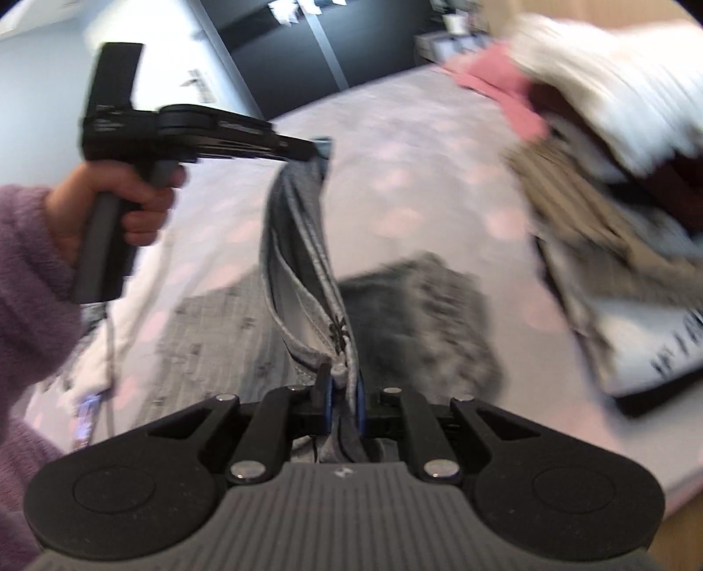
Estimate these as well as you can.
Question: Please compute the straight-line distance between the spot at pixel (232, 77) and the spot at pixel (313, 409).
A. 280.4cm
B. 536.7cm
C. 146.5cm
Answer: A.

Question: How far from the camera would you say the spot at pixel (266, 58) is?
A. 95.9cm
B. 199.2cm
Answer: B.

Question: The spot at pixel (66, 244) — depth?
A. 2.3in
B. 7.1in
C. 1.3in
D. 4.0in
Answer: B.

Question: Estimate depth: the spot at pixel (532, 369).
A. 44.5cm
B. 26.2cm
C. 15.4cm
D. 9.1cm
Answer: B.

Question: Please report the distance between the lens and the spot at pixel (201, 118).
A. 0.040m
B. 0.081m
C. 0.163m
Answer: C.

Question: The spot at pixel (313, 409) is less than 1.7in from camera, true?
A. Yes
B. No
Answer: B.

